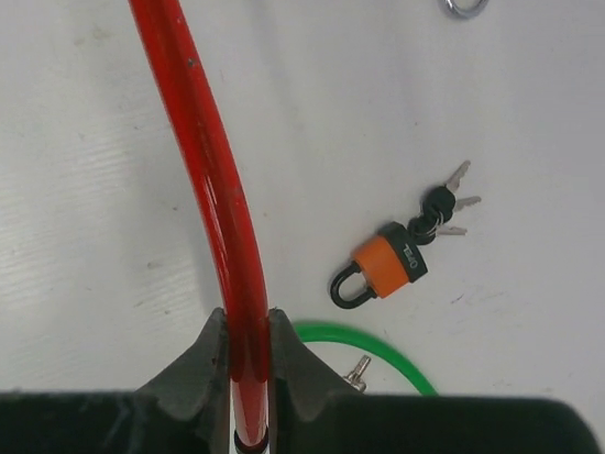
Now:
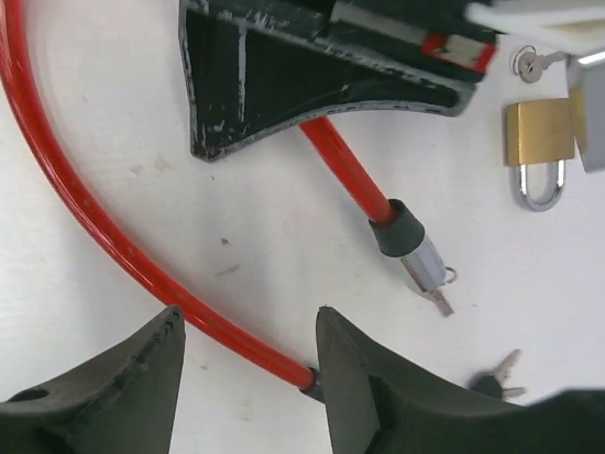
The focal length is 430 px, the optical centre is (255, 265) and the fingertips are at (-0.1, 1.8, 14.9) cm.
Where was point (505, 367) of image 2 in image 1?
[456, 178]
